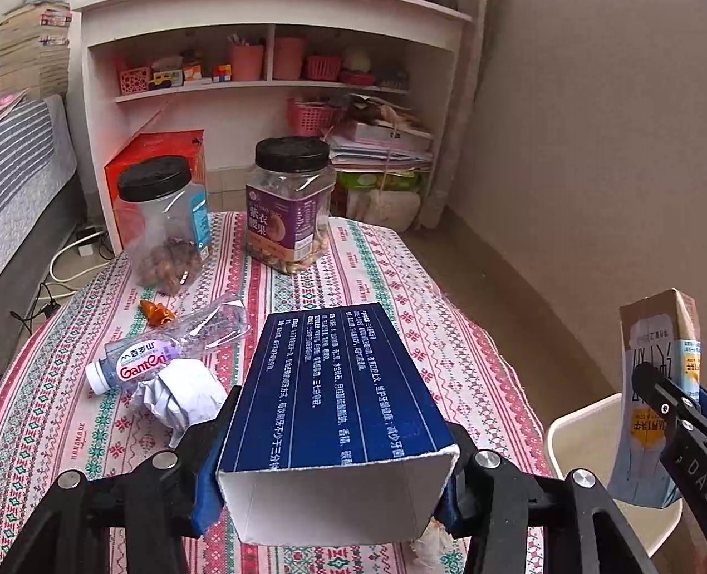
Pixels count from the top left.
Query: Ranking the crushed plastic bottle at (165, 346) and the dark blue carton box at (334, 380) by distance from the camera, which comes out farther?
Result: the crushed plastic bottle
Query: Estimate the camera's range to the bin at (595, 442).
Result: around 40.2cm
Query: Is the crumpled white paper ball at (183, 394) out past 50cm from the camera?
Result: no
